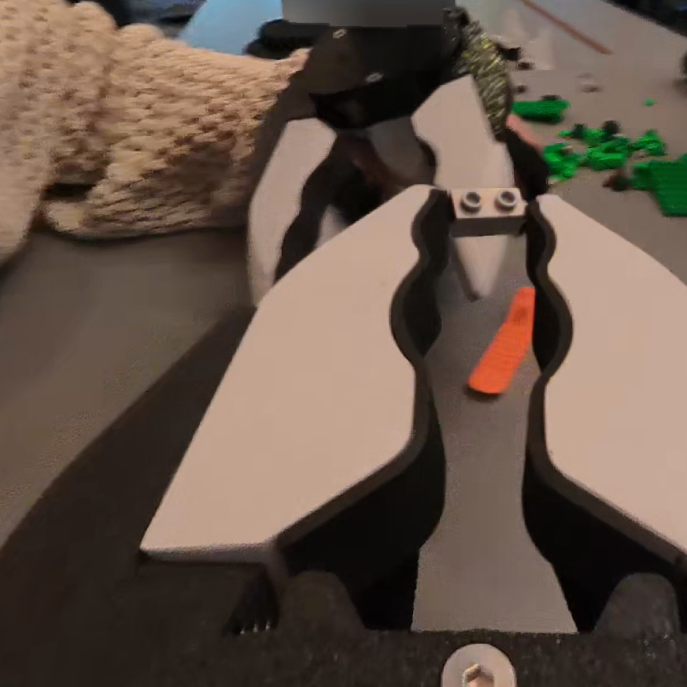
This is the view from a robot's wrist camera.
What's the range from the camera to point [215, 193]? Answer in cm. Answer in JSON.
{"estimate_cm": 40.2}
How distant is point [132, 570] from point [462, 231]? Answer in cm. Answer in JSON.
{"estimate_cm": 9.0}
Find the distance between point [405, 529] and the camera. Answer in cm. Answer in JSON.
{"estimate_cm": 7.6}
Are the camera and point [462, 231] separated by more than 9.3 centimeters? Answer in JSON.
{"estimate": true}
